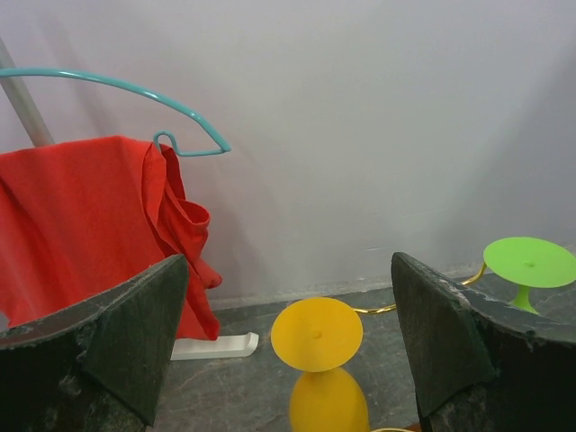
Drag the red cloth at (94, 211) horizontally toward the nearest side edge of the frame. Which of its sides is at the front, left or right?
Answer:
left
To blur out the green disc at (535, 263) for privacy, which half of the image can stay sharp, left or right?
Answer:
left
